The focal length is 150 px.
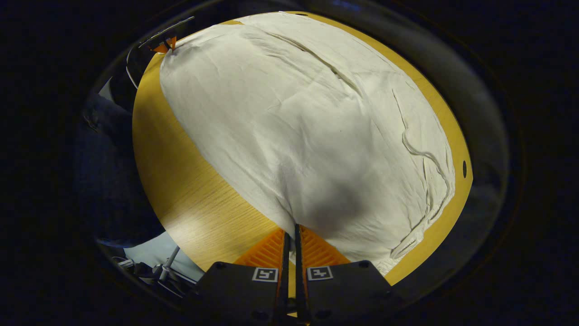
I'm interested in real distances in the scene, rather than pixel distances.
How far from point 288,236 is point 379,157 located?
0.149 m

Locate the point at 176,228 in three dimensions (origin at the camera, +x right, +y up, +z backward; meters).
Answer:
(-0.165, -0.102, -0.142)

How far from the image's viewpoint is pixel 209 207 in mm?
146

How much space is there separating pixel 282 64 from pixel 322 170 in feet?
0.582

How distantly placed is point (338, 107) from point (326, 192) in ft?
0.381

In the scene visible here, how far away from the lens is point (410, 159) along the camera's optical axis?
0.163 metres

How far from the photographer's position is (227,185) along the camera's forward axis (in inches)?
5.83

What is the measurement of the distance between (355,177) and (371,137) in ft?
0.203

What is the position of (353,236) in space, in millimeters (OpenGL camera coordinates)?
(78, -98, -149)

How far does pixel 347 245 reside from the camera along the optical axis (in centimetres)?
14.8

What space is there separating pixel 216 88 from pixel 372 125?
217 millimetres

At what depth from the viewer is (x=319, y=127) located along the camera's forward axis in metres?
0.153

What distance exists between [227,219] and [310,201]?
0.098 metres

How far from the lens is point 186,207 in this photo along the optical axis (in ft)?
0.473

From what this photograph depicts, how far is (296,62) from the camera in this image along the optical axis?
0.526 ft

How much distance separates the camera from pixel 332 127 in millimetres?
155

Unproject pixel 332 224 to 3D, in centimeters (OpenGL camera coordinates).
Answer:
(4.8, -7.5, -14.8)

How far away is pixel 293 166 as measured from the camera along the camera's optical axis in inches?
5.81
